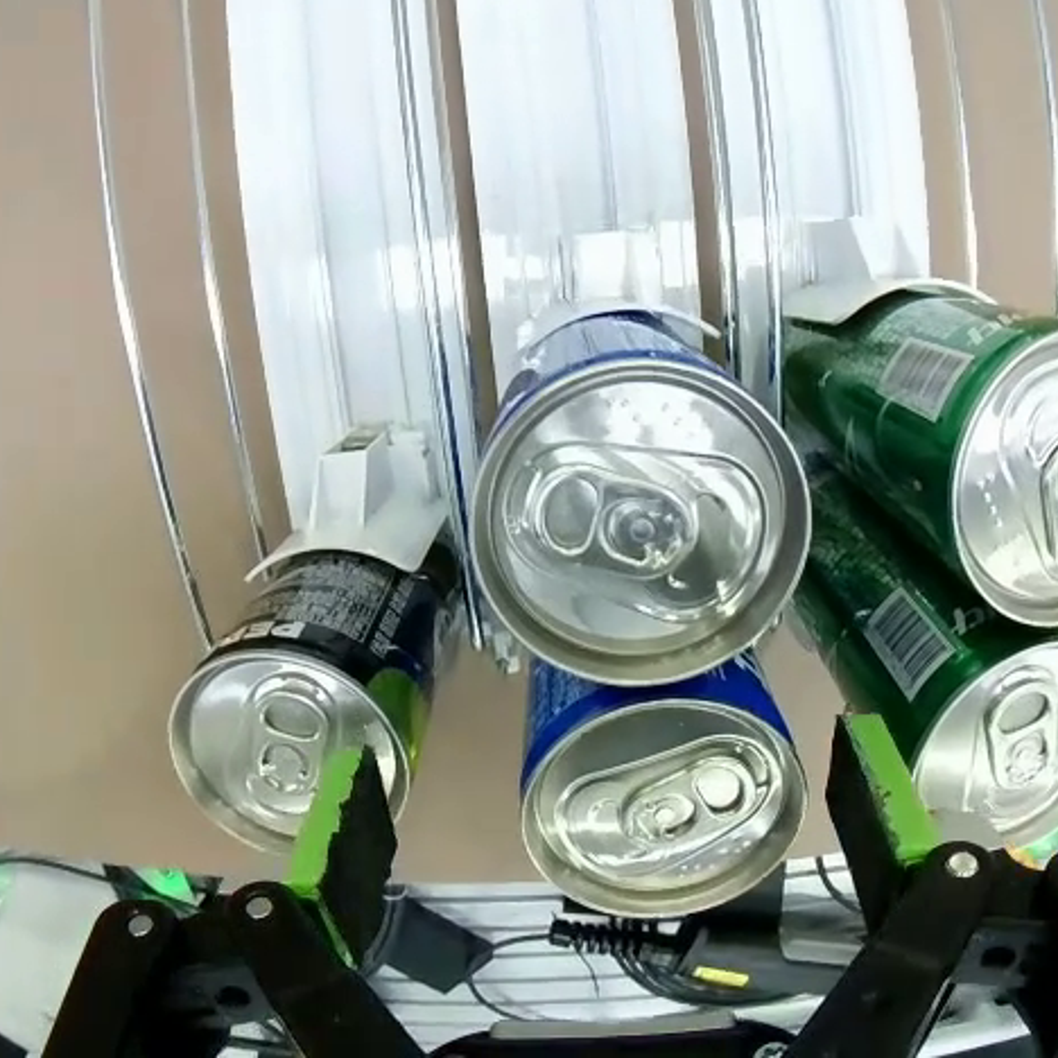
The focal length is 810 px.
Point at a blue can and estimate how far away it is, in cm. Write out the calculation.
Location: (663, 792)
Edges: (523, 791), (803, 782)
Span in pixels = √((803 - 523)² + (791 - 782)²) = 280 px
Real span ≈ 5.0 cm
Depth = focal length × real span / span in pixels = 810 × 5.0 / 280 = 14.5 cm
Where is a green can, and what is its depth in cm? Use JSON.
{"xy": [1020, 437], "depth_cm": 11.7}
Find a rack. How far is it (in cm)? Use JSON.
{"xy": [478, 148], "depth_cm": 22.3}
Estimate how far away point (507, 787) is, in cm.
31.5
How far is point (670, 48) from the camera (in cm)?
21.2
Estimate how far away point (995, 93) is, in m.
0.214
